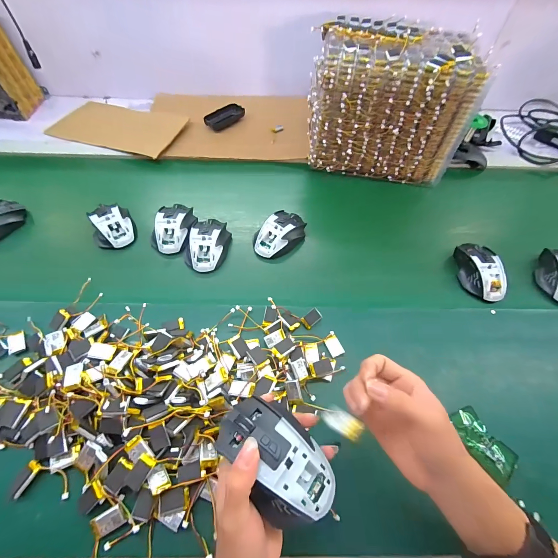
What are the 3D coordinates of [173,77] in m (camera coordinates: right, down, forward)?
(-0.339, -0.644, 0.912)

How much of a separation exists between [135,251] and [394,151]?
22.57 inches

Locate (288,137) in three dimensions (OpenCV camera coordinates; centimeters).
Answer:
(2.6, -37.4, 75.3)

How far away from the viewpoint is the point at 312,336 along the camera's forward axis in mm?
429

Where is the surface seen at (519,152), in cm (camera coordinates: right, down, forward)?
(65.0, -34.1, 76.9)

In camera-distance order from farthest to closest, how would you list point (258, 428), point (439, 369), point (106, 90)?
point (106, 90) → point (439, 369) → point (258, 428)

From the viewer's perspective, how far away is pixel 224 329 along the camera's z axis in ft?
1.44

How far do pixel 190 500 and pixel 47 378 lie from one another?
23.2cm

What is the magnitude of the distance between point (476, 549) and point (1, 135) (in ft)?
3.84

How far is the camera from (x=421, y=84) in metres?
0.52

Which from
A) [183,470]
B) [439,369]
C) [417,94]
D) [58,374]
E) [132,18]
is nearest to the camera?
[183,470]

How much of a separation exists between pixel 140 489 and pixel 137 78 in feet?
3.49

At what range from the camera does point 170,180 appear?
0.71 meters

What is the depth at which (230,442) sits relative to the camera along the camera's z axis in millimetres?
262

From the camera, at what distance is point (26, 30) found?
28.14 inches

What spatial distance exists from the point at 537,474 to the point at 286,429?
0.43 m

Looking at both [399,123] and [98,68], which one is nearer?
[399,123]

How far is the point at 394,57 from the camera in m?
0.50

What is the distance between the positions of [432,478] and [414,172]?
60.7 cm

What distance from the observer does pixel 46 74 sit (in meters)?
0.81

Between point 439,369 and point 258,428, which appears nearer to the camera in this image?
point 258,428

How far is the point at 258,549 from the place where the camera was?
0.23m

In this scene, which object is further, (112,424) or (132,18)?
(132,18)
